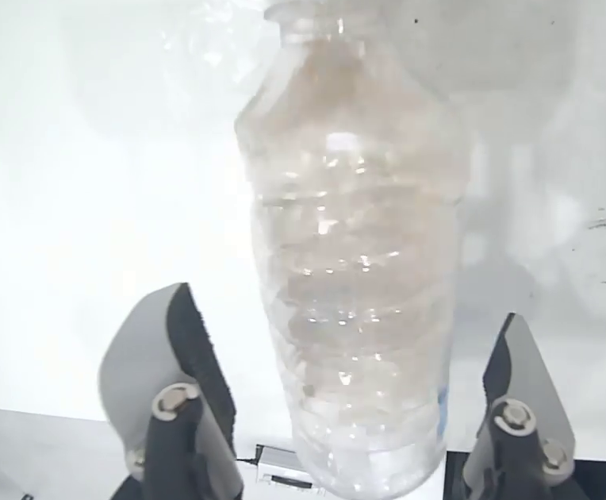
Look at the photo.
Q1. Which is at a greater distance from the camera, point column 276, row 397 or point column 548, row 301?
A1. point column 276, row 397

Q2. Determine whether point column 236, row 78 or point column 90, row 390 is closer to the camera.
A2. point column 236, row 78

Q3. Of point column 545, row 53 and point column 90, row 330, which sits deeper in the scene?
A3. point column 90, row 330

